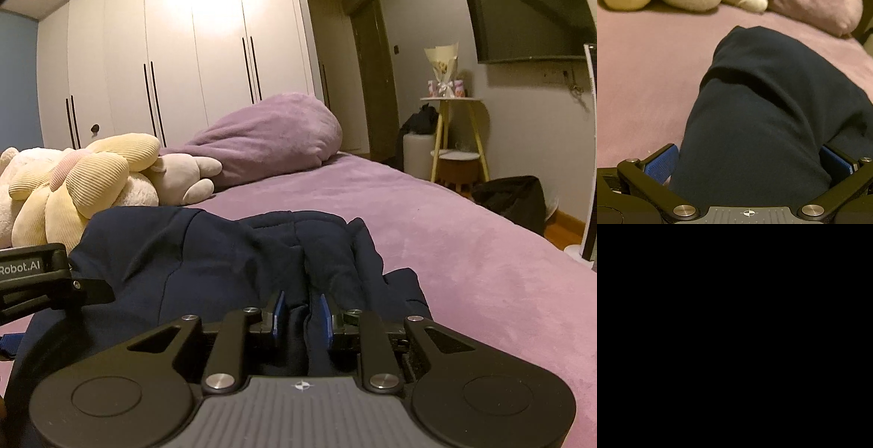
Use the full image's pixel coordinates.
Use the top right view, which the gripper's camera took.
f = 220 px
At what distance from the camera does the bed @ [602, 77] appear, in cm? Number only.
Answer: 23.6
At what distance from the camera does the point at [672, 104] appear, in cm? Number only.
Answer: 24.1
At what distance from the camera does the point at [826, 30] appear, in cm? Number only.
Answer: 67.2
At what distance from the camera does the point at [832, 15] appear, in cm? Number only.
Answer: 62.9
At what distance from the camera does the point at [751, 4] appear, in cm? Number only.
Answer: 56.8
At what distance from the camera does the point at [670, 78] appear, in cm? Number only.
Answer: 27.3
